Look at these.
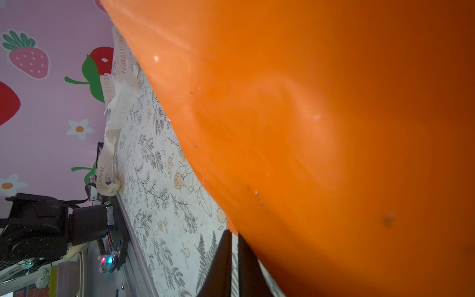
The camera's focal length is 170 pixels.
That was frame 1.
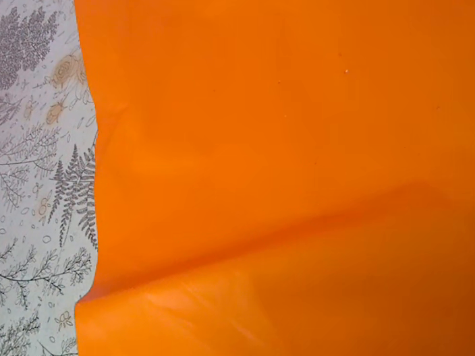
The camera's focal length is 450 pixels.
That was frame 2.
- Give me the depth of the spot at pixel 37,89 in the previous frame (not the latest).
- 43.6 cm.
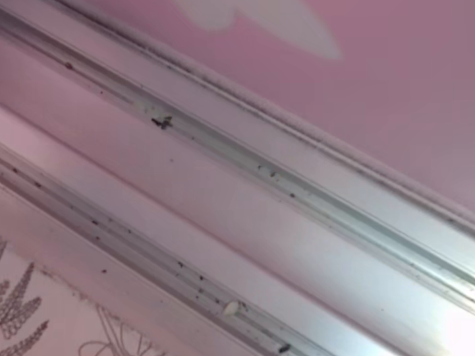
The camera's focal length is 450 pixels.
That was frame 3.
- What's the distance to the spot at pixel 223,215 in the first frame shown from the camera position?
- 12.9 cm.
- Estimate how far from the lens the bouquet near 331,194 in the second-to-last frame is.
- 16.2 cm.
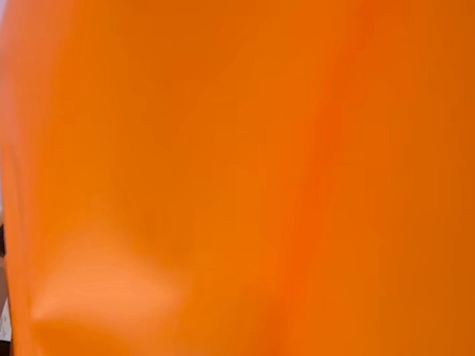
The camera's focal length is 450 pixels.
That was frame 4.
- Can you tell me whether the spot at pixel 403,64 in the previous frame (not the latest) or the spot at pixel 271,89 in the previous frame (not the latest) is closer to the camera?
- The spot at pixel 403,64 in the previous frame (not the latest).
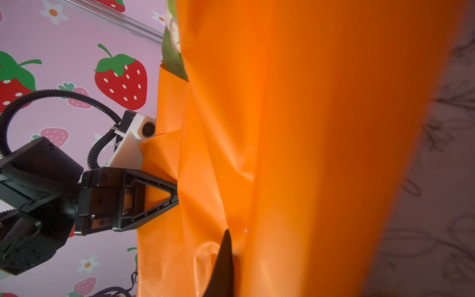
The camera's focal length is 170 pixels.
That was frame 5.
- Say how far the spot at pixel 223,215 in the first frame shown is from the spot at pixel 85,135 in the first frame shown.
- 62.2 cm.
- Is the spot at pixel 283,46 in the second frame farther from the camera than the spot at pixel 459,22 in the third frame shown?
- Yes.
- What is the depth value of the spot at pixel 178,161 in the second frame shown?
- 18.8 cm.
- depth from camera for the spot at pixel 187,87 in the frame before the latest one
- 6.2 cm.
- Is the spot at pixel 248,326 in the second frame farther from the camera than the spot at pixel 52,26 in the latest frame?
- No.
